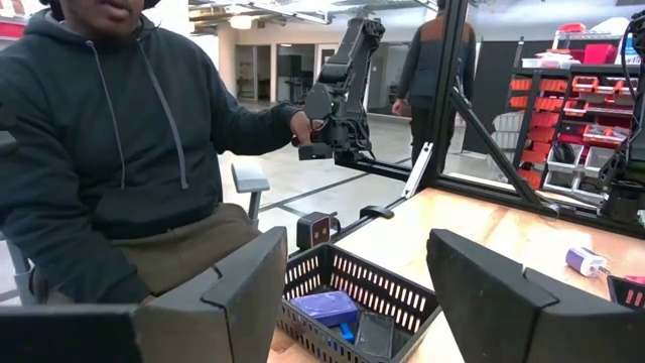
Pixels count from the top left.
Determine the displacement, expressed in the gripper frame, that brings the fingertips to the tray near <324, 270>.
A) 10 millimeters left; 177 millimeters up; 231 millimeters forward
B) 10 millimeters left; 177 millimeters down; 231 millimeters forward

B

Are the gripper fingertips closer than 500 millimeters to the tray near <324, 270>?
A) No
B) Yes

B

